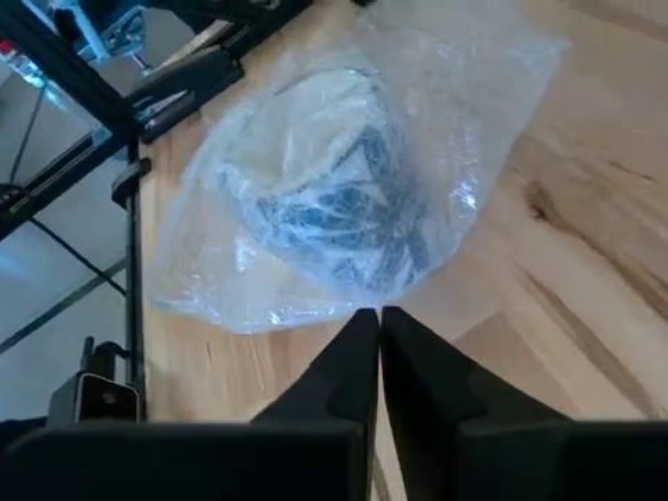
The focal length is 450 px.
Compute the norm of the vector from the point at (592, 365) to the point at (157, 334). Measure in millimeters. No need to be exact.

Around 289 mm, point to point.

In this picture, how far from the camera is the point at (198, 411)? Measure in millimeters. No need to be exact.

Maybe 284 mm.

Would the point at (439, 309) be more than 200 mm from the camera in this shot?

Yes.

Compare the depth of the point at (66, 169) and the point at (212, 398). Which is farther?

The point at (66, 169) is farther.

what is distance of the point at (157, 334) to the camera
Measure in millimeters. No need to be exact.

It's 345 mm away.

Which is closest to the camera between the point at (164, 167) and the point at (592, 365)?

I'd say the point at (592, 365).

